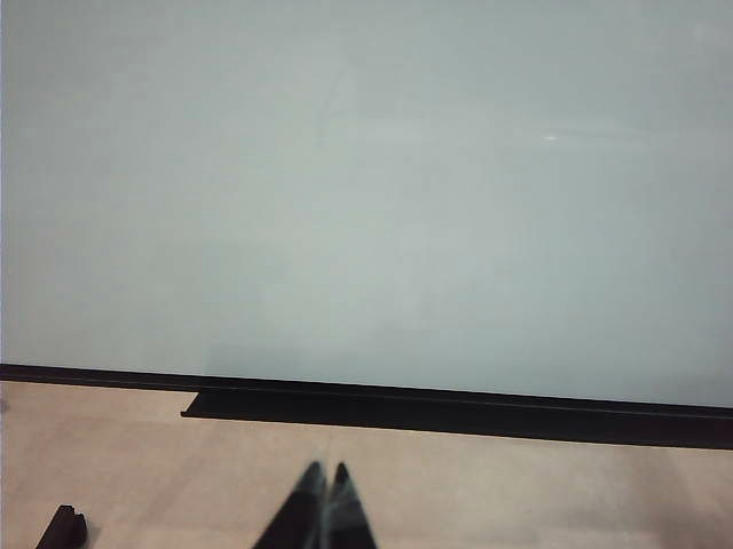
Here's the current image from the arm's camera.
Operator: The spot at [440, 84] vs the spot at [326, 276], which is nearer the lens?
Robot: When the spot at [440, 84] and the spot at [326, 276] are compared by distance to the camera, the closer is the spot at [440, 84].
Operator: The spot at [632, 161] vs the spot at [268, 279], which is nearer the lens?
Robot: When the spot at [632, 161] and the spot at [268, 279] are compared by distance to the camera, the closer is the spot at [632, 161].
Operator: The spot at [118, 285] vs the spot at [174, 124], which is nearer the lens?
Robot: When the spot at [118, 285] and the spot at [174, 124] are compared by distance to the camera, the closer is the spot at [174, 124].
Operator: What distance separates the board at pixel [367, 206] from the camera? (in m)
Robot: Judging by eye, the board at pixel [367, 206] is 0.541 m from the camera.
